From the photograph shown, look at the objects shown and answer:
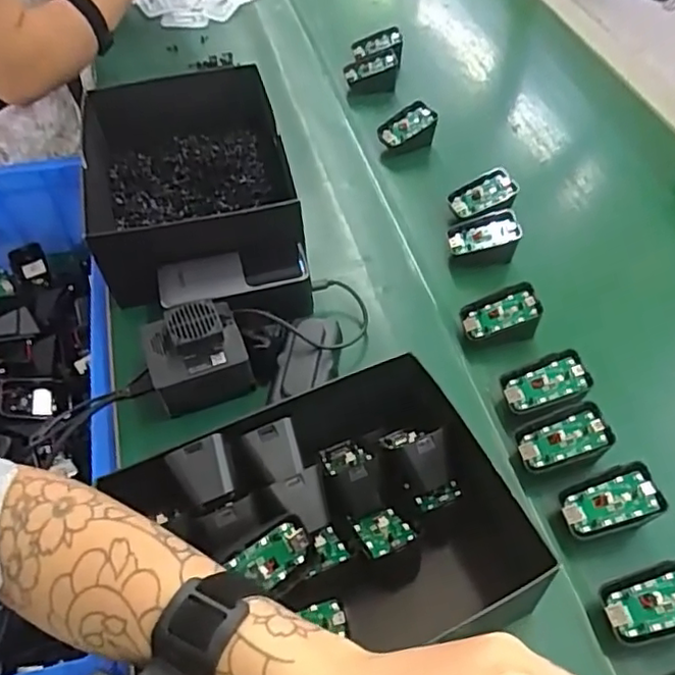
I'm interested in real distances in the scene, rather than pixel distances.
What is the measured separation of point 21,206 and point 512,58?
89.7 centimetres

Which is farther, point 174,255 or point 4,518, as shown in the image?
point 174,255

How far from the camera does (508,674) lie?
0.226m

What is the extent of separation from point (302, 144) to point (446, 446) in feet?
1.551

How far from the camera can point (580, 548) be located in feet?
1.500

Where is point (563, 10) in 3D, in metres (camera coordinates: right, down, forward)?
(0.379, -0.537, 1.082)

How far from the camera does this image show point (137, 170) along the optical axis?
715 mm

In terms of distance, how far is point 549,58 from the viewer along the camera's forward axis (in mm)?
1174

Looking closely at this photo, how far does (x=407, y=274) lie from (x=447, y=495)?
9.71 inches

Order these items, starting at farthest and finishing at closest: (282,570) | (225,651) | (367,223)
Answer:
(367,223)
(282,570)
(225,651)

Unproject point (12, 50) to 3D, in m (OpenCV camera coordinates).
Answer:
(-0.384, -0.336, 0.797)

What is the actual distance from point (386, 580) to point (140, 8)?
3.248 ft

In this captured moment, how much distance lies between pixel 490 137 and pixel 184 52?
61.0 centimetres

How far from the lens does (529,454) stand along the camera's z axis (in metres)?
0.473

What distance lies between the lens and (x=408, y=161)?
78.1 cm

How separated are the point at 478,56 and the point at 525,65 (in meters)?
0.277

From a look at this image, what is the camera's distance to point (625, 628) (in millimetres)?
383

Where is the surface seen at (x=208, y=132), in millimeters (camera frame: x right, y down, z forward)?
(-143, -226, 733)

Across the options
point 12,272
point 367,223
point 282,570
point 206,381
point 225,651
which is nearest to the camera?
point 225,651

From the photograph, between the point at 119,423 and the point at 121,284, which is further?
the point at 121,284

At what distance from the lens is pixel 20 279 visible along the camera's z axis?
34.32 inches

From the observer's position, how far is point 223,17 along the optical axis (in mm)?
1043
